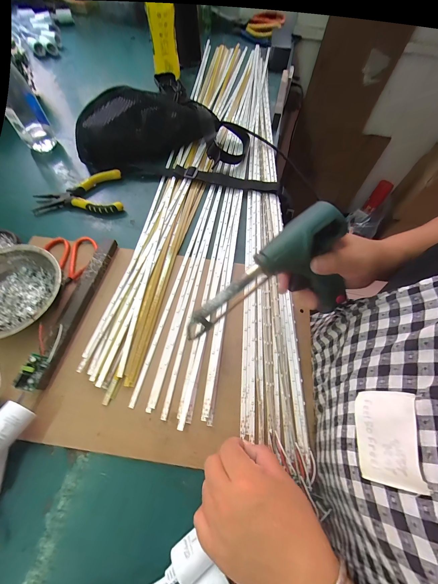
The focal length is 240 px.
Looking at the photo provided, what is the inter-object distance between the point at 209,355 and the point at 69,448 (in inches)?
6.97

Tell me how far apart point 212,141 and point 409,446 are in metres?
0.483

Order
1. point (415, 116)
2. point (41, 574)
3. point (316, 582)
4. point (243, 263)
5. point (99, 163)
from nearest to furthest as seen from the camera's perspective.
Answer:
point (316, 582), point (41, 574), point (243, 263), point (99, 163), point (415, 116)

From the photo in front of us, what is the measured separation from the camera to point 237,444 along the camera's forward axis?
22.8 centimetres

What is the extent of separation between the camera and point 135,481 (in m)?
0.250

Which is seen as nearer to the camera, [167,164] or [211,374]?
[211,374]

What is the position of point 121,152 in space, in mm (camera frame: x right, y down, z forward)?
(-177, -251, 427)

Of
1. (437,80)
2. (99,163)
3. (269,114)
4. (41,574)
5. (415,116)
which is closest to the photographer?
(41,574)

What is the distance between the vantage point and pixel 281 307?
0.333 meters

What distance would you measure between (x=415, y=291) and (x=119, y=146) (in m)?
0.487

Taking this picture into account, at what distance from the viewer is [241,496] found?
0.611ft

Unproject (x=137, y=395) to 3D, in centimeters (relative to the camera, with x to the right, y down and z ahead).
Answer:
(-9.5, 12.1, 27.6)

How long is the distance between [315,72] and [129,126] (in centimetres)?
35.8

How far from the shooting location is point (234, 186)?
423mm

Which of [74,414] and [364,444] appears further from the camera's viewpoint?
[74,414]

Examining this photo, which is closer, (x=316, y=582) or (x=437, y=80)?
(x=316, y=582)

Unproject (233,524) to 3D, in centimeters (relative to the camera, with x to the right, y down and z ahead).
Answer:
(1.1, 17.7, 17.9)

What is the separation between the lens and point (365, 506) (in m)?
0.164

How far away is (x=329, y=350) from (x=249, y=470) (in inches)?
5.96

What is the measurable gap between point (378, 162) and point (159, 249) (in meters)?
0.985

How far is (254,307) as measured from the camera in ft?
1.092

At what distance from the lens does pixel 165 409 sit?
0.887 feet

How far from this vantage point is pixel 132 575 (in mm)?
209
